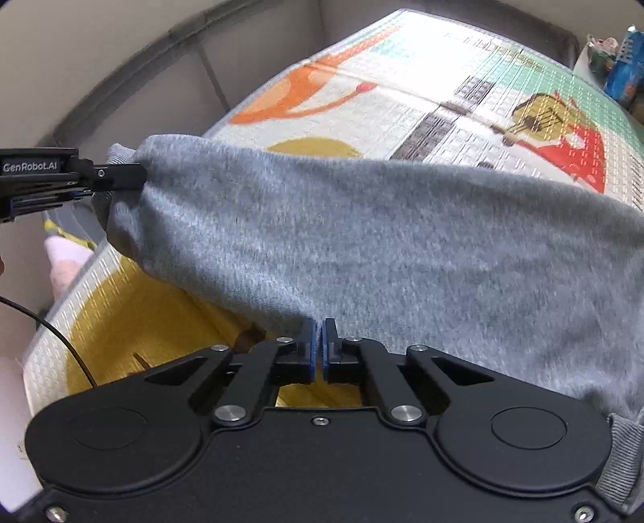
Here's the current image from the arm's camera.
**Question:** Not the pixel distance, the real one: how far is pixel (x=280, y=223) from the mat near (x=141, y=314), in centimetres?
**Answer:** Best guess: 15.2 cm.

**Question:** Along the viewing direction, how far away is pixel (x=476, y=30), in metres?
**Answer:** It's roughly 0.369 m from the lens.

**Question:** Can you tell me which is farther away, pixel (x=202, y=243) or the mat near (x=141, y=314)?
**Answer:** It's the mat near (x=141, y=314).

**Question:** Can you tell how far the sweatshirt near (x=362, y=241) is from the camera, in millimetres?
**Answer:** Looks like 201 mm.

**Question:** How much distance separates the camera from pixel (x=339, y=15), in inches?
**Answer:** Looks like 47.4 in.

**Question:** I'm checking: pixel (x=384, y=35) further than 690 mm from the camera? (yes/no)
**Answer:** no

